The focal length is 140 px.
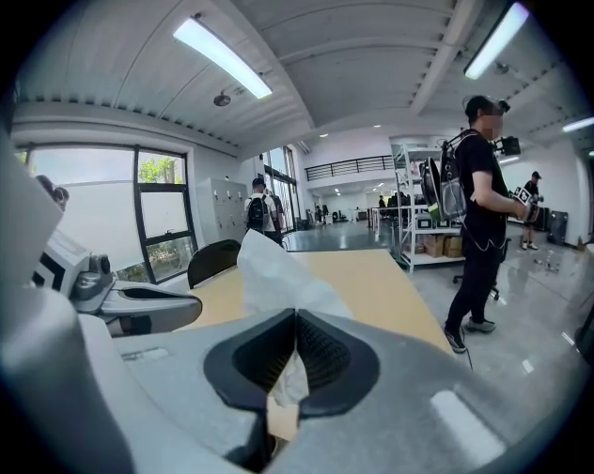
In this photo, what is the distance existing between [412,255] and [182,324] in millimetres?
2468

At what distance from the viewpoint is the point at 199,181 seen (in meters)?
2.08

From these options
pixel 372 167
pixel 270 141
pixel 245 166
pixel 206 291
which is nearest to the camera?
pixel 206 291

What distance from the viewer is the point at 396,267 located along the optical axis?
58.7 centimetres

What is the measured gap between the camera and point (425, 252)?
1904 mm

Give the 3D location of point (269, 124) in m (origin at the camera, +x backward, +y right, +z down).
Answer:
(-2.172, -0.507, -2.055)

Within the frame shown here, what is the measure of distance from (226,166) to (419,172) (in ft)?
11.25

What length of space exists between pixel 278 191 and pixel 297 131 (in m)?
2.38

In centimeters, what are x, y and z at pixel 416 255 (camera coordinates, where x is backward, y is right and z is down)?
(-188.5, 194.3, 30.0)

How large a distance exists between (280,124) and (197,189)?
1.87 metres

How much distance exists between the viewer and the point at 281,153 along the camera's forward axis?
4795mm

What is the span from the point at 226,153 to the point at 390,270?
330.6cm

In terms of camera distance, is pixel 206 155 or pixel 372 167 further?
pixel 372 167

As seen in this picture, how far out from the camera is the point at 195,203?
205.4 centimetres

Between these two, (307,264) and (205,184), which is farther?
(205,184)

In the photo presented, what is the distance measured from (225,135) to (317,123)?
1742 millimetres

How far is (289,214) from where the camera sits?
4.88 m

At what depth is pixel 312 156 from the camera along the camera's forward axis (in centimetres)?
480.7

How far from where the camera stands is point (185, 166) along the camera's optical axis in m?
2.00

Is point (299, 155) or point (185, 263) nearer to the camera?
point (185, 263)

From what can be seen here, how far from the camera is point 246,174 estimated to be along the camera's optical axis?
10.351 feet

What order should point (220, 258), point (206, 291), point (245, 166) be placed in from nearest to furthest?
1. point (206, 291)
2. point (220, 258)
3. point (245, 166)

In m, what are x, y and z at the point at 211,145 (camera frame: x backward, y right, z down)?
(-2.124, -1.584, -1.702)
